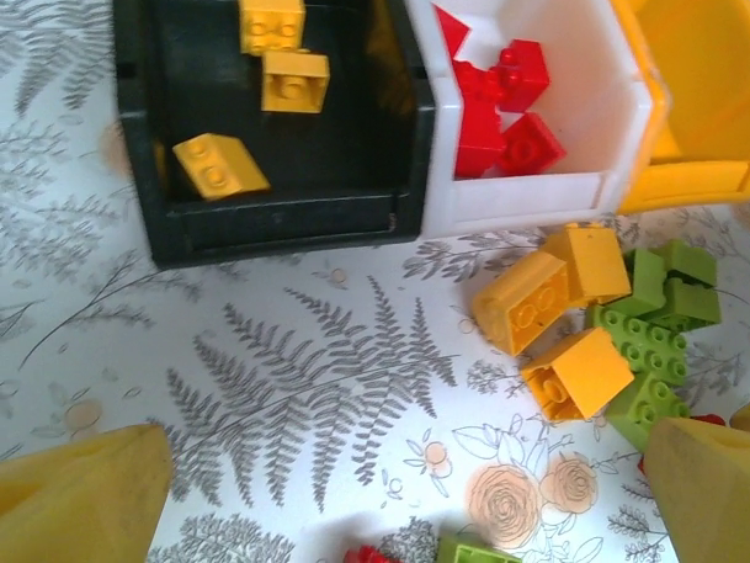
Which direction, left or right, would a camera pan that heads away from the yellow bin at (x=693, y=26)?
a) right
b) left
Answer: b
Turning the photo upside down by flipping it top to bottom, on which side would the white bin at (x=595, y=106) appear, left or right?
a) right
b) left
Answer: a
If the image were cropped to keep only x >= width / 2, would the red lego at (x=521, y=67) be cut out?
a) no
b) yes
Answer: a
